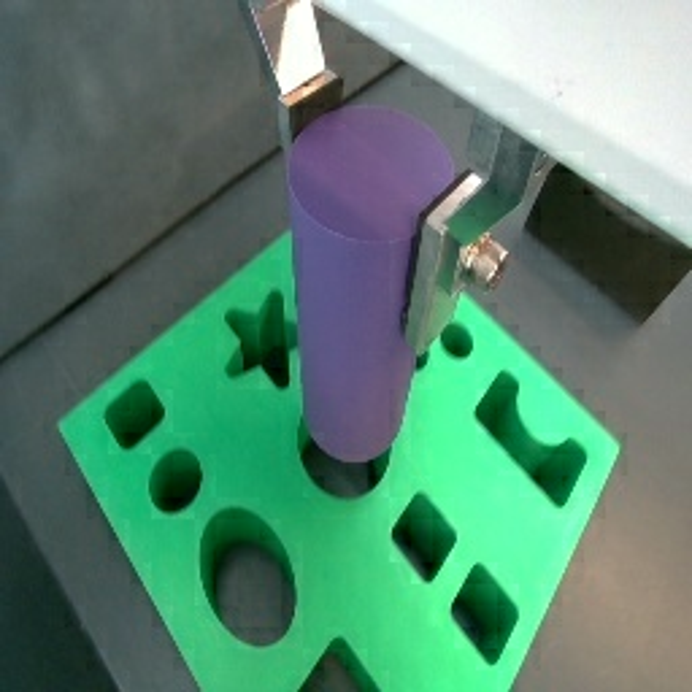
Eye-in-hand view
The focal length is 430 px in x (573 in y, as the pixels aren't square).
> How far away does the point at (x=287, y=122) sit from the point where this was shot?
about 14.3 cm
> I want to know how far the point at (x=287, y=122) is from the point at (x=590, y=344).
about 31.0 cm
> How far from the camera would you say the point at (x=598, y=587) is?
about 26.5 cm
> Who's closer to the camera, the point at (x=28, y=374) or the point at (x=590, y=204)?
the point at (x=28, y=374)
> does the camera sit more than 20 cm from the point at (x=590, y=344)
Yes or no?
yes
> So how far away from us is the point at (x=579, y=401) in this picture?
about 32.3 cm
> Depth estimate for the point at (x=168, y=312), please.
about 32.3 cm
